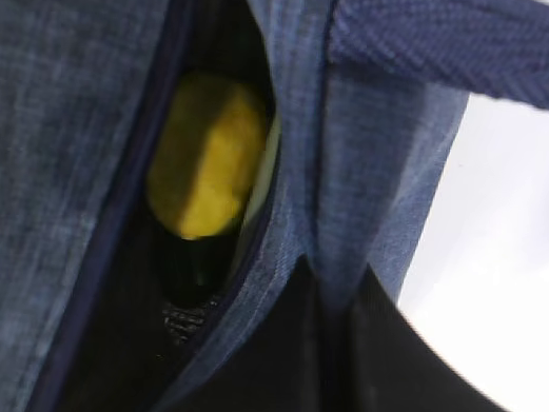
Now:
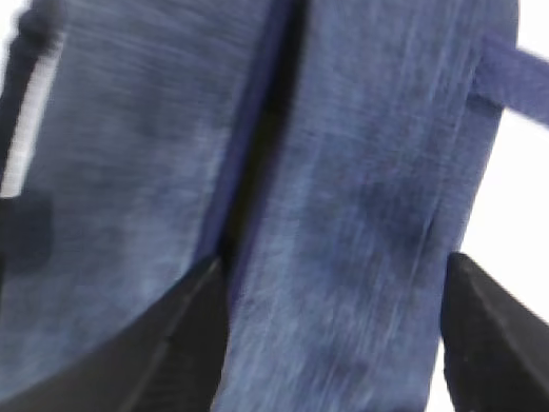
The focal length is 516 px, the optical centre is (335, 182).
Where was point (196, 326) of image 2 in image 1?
on the gripper
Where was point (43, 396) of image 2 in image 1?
on the gripper
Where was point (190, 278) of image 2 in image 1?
on the gripper
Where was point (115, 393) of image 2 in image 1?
on the gripper
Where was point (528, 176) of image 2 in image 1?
out of view
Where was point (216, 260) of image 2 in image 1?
on the gripper
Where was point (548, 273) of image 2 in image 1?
out of view
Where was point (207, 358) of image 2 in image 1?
on the gripper
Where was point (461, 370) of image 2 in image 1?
on the gripper
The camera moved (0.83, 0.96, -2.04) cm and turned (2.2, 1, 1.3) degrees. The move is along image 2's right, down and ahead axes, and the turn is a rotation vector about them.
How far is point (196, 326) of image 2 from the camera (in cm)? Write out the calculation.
In image 1: it moves with the camera, so can't triangulate
Depth ≈ 9.5 cm
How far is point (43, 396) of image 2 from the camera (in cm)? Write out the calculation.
In image 1: it moves with the camera, so can't triangulate
Depth ≈ 6.7 cm
